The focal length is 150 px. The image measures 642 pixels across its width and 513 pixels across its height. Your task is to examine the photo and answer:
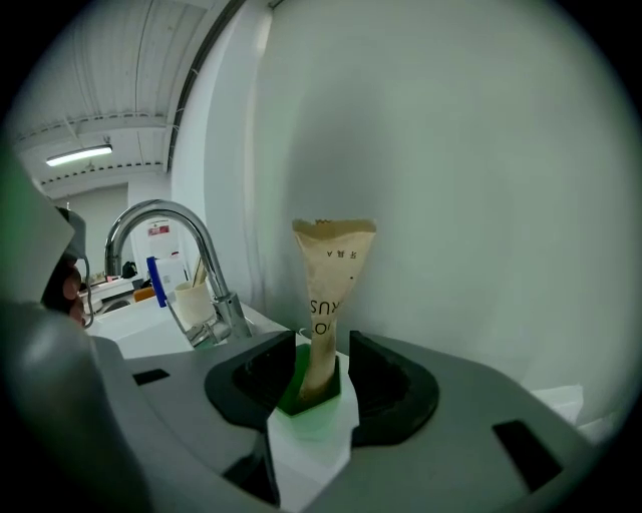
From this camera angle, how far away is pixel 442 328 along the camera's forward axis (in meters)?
0.208

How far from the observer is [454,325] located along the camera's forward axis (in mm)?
194

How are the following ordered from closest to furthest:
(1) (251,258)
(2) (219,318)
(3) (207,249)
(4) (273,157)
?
(3) (207,249), (2) (219,318), (4) (273,157), (1) (251,258)

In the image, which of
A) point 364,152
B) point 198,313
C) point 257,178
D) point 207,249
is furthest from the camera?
point 257,178

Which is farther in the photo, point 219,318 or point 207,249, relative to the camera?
point 219,318

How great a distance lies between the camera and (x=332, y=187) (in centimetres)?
28.4

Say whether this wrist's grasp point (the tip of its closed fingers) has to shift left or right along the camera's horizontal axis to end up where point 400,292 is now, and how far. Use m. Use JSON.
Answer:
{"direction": "right", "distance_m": 0.145}

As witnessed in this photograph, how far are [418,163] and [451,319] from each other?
0.257m

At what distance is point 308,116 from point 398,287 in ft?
1.364

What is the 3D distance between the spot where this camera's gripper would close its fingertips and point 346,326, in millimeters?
254

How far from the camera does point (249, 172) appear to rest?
444 millimetres

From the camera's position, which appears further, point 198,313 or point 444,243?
point 198,313

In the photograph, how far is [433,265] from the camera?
0.672ft

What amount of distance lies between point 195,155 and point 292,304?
2.020ft

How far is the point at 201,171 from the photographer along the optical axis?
1.130ft

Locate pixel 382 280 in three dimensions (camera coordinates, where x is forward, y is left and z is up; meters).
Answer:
(0.260, -0.110, -0.042)

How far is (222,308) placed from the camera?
0.200m

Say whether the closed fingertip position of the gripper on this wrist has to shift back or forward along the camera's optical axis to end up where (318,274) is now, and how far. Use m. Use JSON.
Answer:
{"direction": "back", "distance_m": 0.026}

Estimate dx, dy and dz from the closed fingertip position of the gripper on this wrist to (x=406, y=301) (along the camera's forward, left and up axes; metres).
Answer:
(0.134, -0.156, -0.025)

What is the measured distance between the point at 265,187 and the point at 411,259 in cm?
42.1

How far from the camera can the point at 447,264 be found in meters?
0.192

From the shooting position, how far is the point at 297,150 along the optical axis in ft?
1.037

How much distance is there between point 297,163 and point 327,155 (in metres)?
0.086

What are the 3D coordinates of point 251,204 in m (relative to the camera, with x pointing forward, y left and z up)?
(0.467, 0.235, 0.175)

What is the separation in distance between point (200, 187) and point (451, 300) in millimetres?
657

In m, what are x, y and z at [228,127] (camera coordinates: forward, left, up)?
(0.359, 0.306, 0.424)
